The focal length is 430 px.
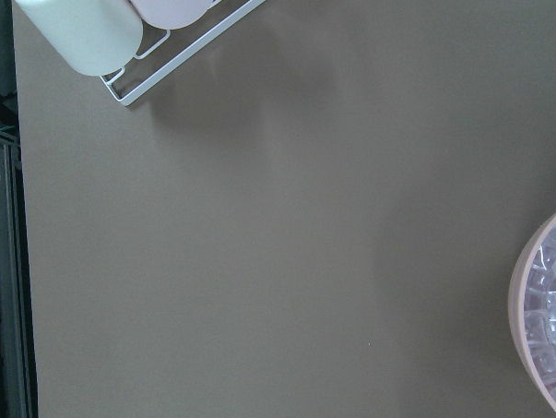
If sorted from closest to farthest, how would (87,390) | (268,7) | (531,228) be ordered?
1. (531,228)
2. (87,390)
3. (268,7)

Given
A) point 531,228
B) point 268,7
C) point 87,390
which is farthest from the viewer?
point 268,7

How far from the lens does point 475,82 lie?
0.408 m

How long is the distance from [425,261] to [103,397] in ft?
1.099

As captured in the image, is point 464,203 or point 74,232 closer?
point 464,203

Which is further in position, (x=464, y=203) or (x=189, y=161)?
(x=189, y=161)

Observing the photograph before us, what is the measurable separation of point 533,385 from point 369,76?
1.032 feet

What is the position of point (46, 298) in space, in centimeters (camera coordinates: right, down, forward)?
(-23.8, 9.2, 43.8)

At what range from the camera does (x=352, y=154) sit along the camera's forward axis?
0.415 m

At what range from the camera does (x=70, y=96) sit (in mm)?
465

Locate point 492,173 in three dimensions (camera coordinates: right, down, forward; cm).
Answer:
(19.7, -3.2, 39.5)

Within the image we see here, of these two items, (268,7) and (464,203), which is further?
(268,7)

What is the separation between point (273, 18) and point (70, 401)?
43.7 cm

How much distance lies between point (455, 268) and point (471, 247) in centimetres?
2.4

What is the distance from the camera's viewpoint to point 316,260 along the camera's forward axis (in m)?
0.407

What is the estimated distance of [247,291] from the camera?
412 millimetres

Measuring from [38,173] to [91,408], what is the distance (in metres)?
0.248

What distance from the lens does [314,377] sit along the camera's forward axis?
39.3cm

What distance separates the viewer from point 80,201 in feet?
1.466

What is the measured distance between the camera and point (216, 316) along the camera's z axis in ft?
1.355

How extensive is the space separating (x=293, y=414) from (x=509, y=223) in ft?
0.856

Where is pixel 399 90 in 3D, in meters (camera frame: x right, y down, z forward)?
(0.118, -0.114, 0.417)

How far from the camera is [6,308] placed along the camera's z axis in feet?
3.845
